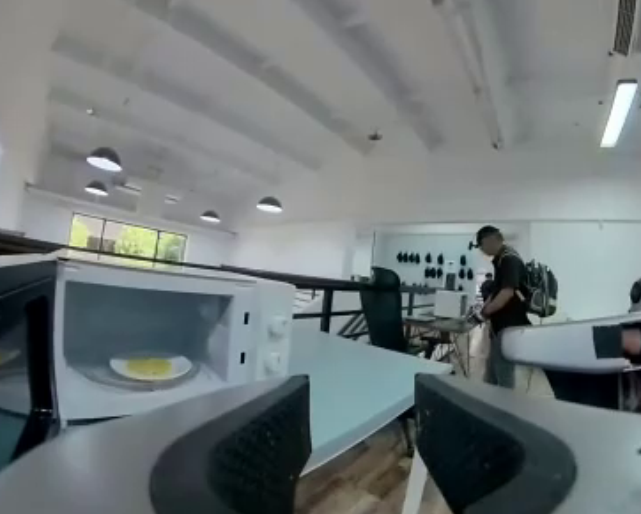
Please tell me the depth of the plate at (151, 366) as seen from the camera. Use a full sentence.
Along the camera's viewing axis, the plate at (151, 366) is 48 cm out.
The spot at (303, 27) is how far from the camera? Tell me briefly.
The spot at (303, 27) is at a depth of 246 cm.
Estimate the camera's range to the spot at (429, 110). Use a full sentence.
Along the camera's viewing axis, the spot at (429, 110) is 354 cm out.
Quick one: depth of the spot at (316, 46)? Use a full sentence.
Looking through the camera, the spot at (316, 46) is about 274 cm away.
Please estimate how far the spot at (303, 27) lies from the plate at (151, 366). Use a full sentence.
The straight-line distance between the spot at (303, 27) and the plate at (151, 366) is 342 cm.
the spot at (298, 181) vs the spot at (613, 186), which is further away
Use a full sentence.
Of the spot at (298, 181) and the spot at (613, 186), the one with the larger depth is the spot at (298, 181).
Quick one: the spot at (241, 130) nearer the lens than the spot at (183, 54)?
no
